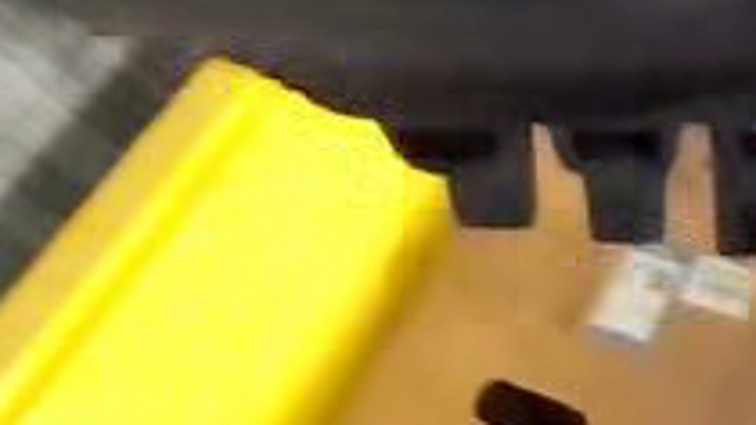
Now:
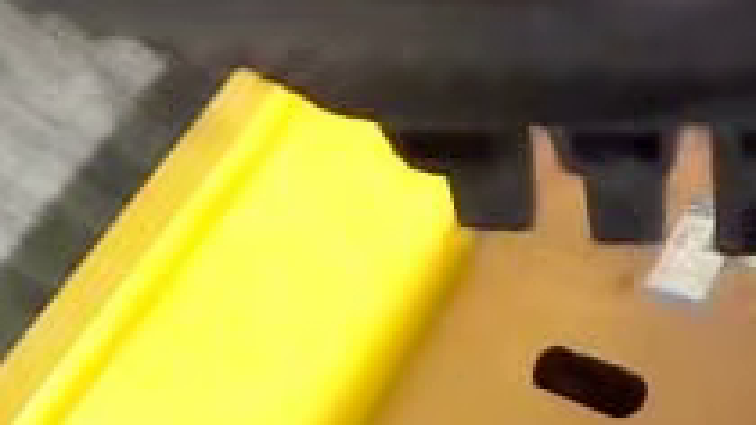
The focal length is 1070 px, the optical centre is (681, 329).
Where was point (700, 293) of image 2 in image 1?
[644, 333]
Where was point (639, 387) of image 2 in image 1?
[580, 424]
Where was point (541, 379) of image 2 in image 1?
[483, 413]
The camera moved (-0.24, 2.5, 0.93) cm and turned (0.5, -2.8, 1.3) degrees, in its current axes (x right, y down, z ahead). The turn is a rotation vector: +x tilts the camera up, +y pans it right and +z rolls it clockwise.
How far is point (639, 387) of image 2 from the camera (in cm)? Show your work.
Match in image 1: (580, 424)
Lens distortion: small
With the camera's turn undone = (580, 424) rotated by (-0.5, 2.8, -1.3) degrees = (635, 435)
Parallax in y = 435 - 387 = 48 px
Pixels from centre = 435 - 329 = 106 px
Depth = (focal length × move down - pixels from centre × move ahead) / parallax = (1070 × 2.5 - 106 × 0.93) / 48 = (2675 - 98.58) / 48 = 2576.42 / 48 = 53.7 cm
